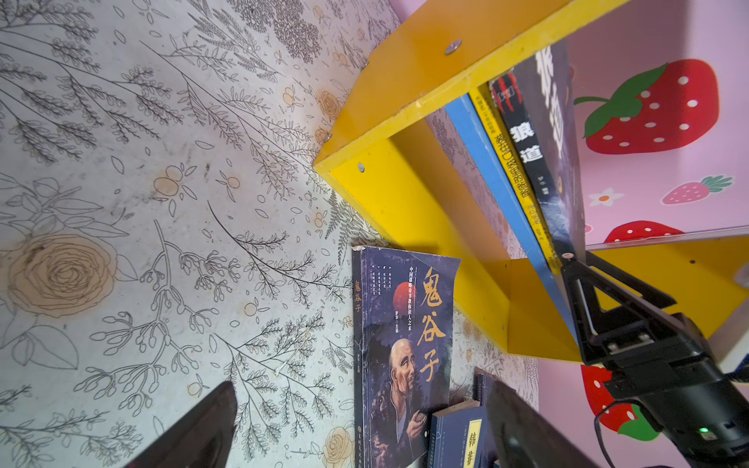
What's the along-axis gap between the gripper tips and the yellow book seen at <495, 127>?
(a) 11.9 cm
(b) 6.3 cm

(a) 11.9 cm

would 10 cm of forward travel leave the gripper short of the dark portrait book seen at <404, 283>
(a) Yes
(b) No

(a) Yes

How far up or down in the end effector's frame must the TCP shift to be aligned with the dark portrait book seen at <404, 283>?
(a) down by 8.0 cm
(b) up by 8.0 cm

(a) down by 8.0 cm

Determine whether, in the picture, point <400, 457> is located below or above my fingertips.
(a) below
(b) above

(a) below

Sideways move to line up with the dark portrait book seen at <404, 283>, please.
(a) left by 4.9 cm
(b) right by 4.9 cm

(b) right by 4.9 cm

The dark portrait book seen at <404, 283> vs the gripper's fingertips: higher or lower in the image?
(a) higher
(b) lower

(a) higher

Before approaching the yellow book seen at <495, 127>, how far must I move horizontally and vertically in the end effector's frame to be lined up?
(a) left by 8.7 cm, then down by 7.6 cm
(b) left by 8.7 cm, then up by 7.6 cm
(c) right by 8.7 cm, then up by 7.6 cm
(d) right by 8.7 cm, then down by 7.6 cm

(c) right by 8.7 cm, then up by 7.6 cm

